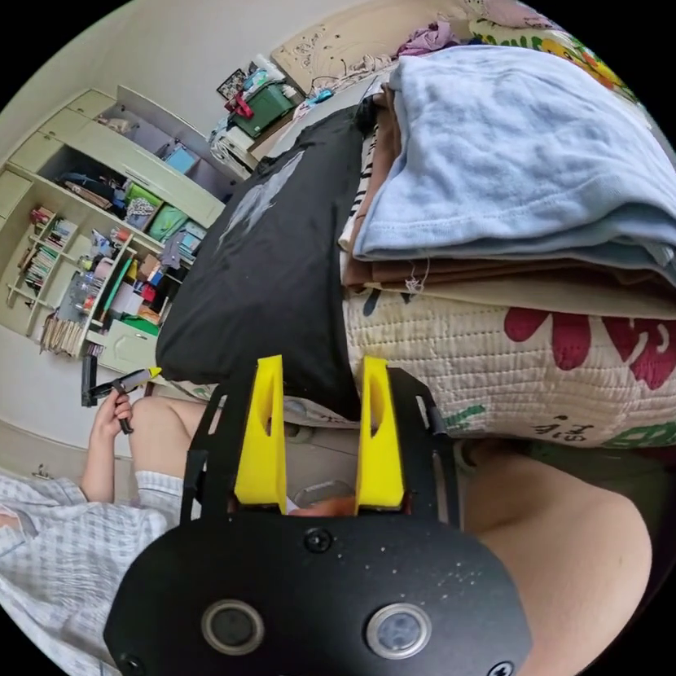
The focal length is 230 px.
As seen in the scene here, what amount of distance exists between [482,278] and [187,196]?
10.631 feet

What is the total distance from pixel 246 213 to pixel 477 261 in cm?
54.3

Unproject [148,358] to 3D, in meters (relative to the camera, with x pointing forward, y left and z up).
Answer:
(1.873, 1.939, -0.163)

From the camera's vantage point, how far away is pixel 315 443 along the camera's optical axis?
863 millimetres

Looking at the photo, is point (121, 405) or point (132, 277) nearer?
point (121, 405)

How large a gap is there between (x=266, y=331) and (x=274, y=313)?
2.6 centimetres

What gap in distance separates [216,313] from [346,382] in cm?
26.0

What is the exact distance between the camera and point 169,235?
209.0 cm

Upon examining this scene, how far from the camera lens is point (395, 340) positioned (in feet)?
0.677

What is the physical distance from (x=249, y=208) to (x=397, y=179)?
460 millimetres

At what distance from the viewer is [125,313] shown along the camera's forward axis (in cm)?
188.6

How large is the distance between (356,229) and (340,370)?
0.473 feet

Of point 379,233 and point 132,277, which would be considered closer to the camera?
point 379,233

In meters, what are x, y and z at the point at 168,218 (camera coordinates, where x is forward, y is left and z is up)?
(2.039, 1.902, 1.445)

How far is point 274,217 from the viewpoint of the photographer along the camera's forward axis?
0.376 metres

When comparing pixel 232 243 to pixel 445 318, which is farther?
pixel 232 243

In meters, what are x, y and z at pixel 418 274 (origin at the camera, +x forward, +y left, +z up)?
(0.168, -0.061, 0.048)

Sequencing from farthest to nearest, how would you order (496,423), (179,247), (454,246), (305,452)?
1. (179,247)
2. (305,452)
3. (496,423)
4. (454,246)

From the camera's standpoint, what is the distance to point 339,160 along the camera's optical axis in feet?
1.158

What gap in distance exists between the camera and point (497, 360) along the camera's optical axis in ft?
0.530

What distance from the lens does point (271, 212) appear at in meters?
0.394

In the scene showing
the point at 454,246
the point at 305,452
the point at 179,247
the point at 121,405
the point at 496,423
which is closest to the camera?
the point at 454,246

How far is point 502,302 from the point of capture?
145 mm
